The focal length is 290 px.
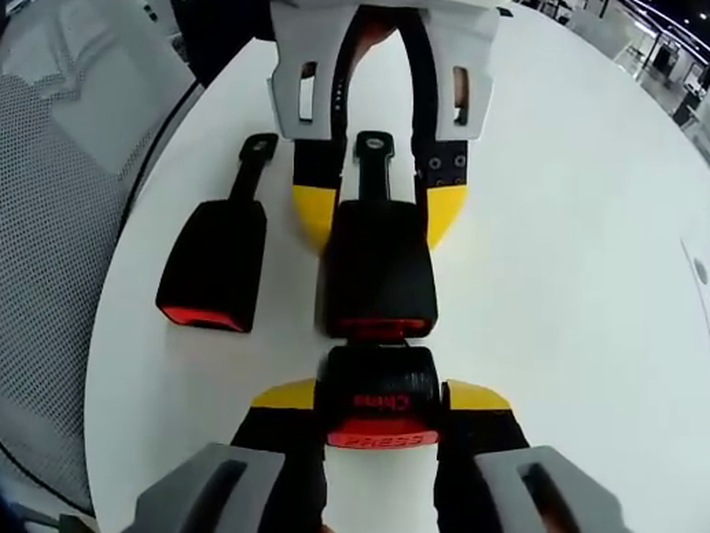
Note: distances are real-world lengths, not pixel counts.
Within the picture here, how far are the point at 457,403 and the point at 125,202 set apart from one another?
11.32 inches

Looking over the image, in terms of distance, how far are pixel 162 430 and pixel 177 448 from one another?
0.013m

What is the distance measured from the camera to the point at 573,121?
0.875ft

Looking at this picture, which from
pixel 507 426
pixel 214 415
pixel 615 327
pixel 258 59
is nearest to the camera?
pixel 507 426

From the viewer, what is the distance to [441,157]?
124 mm

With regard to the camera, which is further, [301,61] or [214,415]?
[214,415]

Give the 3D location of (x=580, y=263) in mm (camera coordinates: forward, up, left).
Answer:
(174, 2, -172)

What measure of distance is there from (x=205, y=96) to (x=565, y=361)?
42.4cm

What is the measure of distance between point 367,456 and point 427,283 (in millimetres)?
90

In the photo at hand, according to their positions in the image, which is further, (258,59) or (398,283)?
(258,59)

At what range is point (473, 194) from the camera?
19.9cm

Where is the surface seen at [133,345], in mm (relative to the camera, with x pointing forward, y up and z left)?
(137, -49, 138)

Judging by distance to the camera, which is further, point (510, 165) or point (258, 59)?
point (258, 59)

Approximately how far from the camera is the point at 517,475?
47mm

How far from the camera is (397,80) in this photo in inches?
10.76

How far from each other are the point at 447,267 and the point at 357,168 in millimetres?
94

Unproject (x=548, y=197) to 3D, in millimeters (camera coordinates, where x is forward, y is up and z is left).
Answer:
(205, 60, -165)

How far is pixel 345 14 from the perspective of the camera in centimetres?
7.8

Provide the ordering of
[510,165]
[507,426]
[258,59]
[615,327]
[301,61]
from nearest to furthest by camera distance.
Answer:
[507,426]
[301,61]
[615,327]
[510,165]
[258,59]

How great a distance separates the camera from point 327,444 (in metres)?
0.113

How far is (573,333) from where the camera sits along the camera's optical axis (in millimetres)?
148

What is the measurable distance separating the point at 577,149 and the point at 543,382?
27.4 cm

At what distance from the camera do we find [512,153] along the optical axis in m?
0.226
